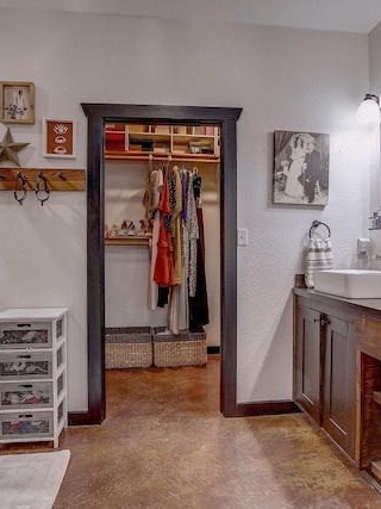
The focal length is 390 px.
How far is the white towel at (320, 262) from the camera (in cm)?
248.6
